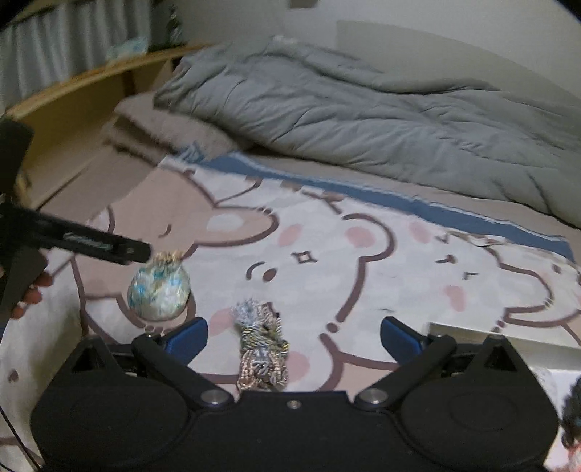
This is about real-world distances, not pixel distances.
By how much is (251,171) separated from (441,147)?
446 mm

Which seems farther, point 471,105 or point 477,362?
point 471,105

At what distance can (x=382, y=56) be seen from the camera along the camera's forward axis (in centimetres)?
82.1

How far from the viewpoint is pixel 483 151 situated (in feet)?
1.683

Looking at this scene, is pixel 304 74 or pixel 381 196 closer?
pixel 381 196

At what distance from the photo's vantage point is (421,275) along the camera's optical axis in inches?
13.84

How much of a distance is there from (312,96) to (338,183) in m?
0.308

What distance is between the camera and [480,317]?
0.960 feet

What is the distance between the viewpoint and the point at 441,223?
0.438 m

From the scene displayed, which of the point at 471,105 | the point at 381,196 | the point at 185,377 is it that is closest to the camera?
the point at 185,377

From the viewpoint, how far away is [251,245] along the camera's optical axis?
39.8 centimetres

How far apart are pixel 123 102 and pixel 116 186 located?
0.288m

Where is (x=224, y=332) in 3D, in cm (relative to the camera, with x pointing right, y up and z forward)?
(-8.3, -9.2, 29.3)

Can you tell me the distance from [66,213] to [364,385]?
2.393 ft

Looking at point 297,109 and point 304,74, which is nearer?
point 297,109

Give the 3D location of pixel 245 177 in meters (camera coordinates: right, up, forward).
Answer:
(-0.103, 0.150, 0.525)

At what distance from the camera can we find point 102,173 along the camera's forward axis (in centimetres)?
62.2

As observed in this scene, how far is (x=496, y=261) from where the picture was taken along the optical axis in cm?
35.7

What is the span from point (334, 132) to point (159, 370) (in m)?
0.634

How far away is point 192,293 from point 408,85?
0.884m

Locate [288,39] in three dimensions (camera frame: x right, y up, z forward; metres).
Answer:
(-0.032, 0.791, 0.778)

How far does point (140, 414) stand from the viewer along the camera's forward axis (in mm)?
43

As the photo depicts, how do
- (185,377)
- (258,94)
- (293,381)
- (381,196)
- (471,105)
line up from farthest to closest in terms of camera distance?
(471,105), (258,94), (381,196), (293,381), (185,377)
